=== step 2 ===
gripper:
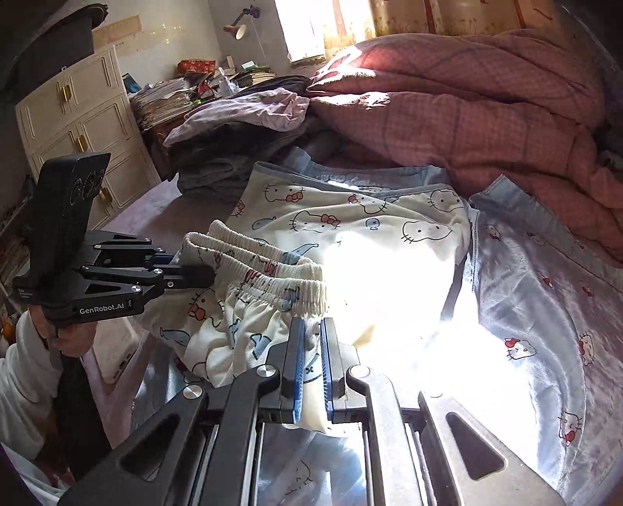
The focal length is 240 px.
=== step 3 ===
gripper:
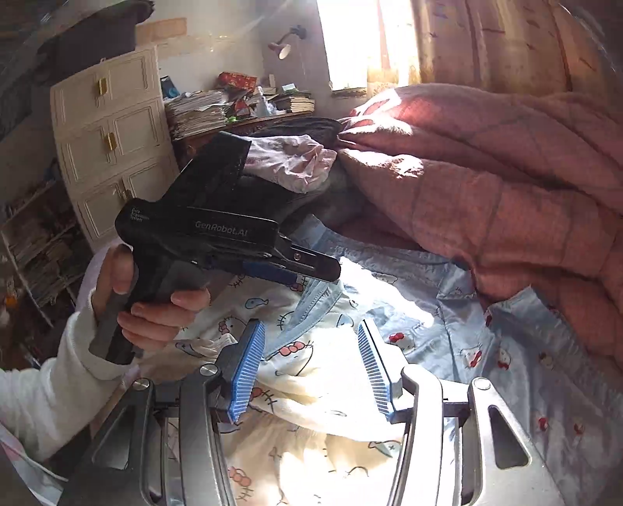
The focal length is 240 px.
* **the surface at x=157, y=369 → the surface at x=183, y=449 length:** 202 millimetres.
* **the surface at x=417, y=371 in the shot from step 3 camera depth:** 73 millimetres.
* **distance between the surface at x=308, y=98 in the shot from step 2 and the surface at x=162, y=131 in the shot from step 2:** 981 millimetres.
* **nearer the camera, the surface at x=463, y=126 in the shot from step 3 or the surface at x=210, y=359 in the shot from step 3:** The surface at x=210, y=359 in the shot from step 3.
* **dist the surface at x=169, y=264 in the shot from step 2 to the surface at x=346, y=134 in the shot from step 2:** 367 millimetres.
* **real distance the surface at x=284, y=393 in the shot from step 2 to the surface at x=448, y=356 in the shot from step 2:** 112 millimetres.
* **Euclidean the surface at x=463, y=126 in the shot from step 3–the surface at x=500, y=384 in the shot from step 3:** 351 millimetres.
